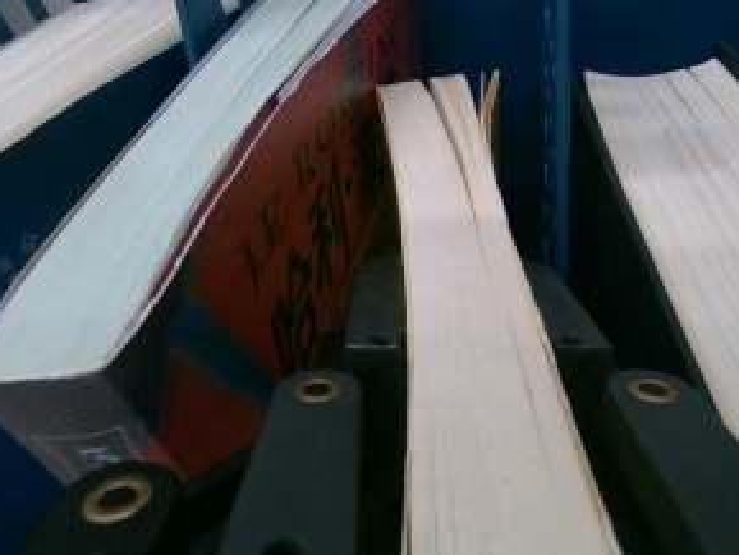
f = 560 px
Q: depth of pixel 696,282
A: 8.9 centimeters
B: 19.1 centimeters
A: A: 8.9 centimeters
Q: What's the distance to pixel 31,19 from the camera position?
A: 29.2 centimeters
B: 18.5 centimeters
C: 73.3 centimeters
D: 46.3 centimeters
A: B: 18.5 centimeters
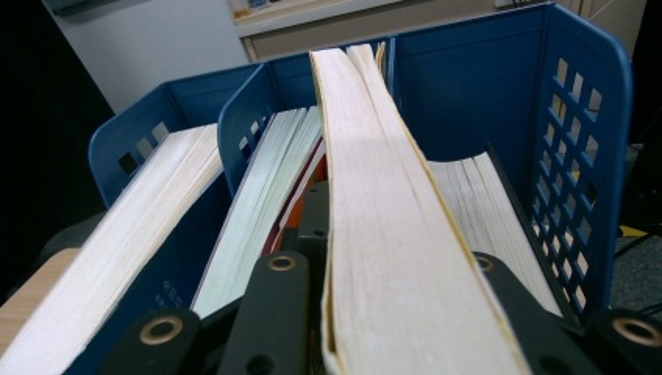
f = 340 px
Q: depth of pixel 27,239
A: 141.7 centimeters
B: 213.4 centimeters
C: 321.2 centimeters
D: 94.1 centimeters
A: A: 141.7 centimeters
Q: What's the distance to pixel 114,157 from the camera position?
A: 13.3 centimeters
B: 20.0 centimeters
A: B: 20.0 centimeters
